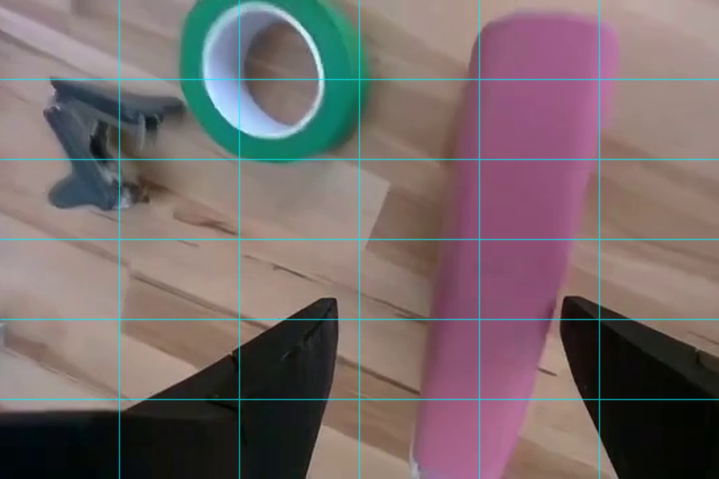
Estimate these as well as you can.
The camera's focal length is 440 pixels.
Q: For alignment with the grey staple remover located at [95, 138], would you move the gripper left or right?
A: left
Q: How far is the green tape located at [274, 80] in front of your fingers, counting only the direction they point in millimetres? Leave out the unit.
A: 84
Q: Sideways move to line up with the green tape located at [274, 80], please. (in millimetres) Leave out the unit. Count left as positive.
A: 65
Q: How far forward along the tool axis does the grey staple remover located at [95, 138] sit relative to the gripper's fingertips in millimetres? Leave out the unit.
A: 85
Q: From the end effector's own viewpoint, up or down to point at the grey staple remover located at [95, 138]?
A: up
